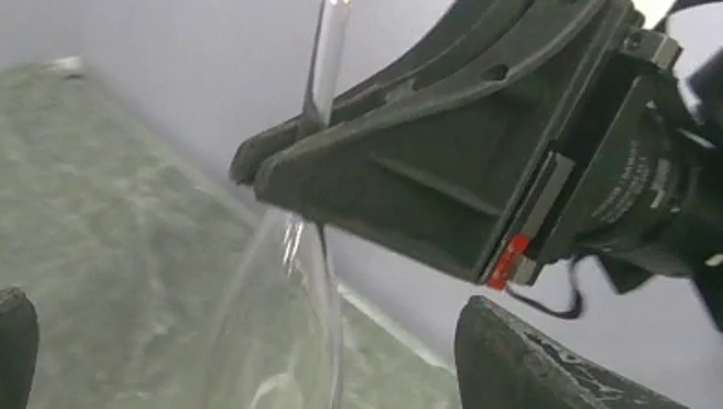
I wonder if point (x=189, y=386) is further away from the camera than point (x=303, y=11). no
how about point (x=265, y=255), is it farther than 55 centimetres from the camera no
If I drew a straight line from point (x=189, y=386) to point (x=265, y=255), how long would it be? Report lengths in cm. about 45.9 centimetres
